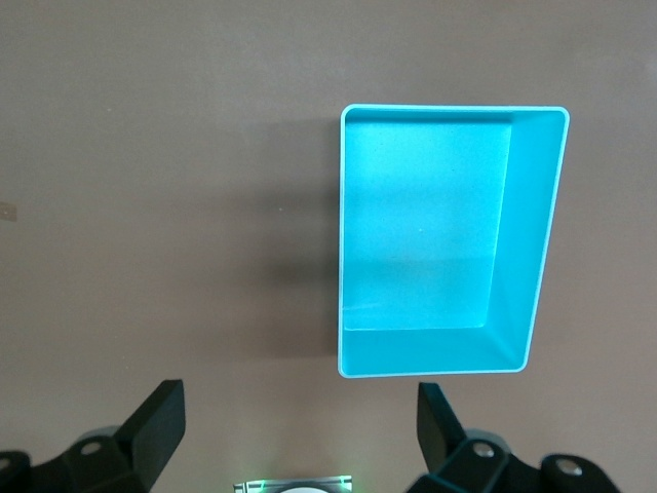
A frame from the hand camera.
- on the wrist cam picture how far up or down is the teal bin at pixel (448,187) from where the fingers aim
Use a full sentence.
- To line the gripper up with the teal bin in its own frame, it must move 10 centimetres up.
- What depth does the camera see the teal bin at? Use a full sentence.
- From where the picture was taken, the teal bin is about 53 centimetres away.
